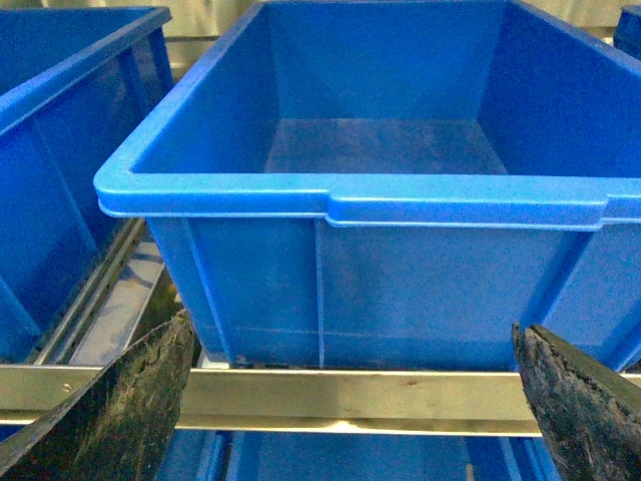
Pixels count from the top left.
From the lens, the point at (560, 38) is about 0.392 m away.
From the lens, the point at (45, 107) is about 0.315 m away.
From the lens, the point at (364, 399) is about 0.276 m away.
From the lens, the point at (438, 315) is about 0.240 m away.
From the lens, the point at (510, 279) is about 0.213 m away.
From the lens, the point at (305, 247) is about 0.203 m away.
